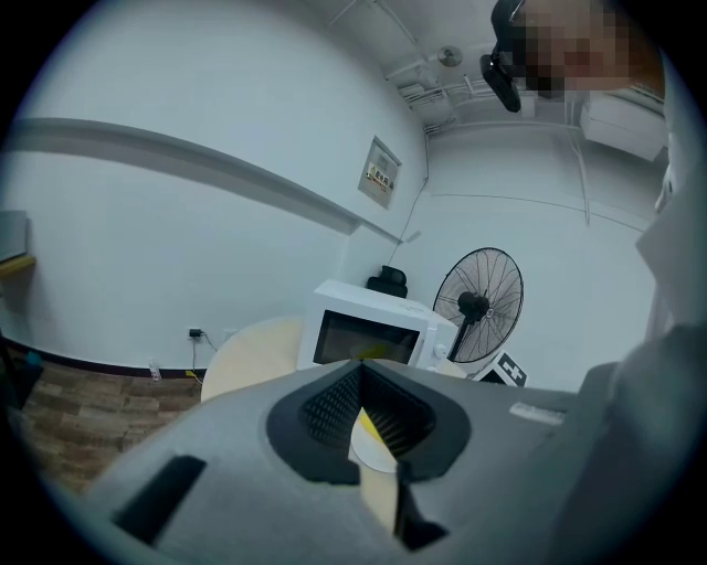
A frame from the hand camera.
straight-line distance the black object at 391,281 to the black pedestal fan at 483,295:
892 millimetres.
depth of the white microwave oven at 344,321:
422 millimetres.
